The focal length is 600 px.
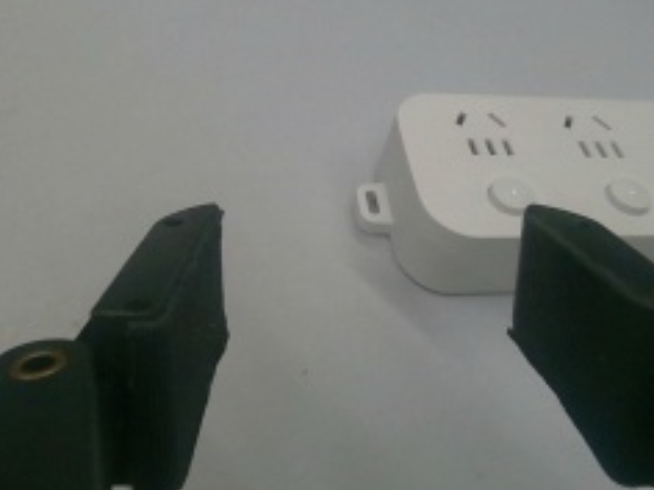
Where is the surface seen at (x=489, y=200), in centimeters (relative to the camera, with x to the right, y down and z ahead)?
(4.9, -1.4, 18.6)

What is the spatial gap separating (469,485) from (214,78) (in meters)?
0.181

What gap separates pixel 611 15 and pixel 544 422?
251 millimetres

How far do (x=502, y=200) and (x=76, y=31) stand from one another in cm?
19.6

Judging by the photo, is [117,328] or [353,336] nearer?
[117,328]

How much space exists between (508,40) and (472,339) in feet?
0.578

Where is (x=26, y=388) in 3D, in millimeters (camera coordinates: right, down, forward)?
(-31, 15, 62)

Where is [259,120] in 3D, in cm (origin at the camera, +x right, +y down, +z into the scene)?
(-2.7, -5.0, 23.8)

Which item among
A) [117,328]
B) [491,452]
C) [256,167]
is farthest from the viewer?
[256,167]

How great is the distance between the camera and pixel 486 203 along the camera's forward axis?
0.607 ft

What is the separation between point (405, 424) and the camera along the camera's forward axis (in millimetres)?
171

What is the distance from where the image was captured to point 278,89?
250 millimetres

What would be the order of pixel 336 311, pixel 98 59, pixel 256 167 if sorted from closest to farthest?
pixel 336 311 → pixel 256 167 → pixel 98 59

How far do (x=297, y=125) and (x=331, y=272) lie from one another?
7.1cm

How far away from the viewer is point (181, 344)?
73 mm

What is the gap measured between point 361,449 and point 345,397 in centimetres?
1.5

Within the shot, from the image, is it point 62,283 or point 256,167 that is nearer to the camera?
point 62,283

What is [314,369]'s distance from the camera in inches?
6.94

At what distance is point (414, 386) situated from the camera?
0.178 metres

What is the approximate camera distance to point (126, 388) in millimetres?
69

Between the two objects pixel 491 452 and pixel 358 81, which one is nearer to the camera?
pixel 491 452

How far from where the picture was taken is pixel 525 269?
0.100m

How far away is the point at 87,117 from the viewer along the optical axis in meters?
0.225
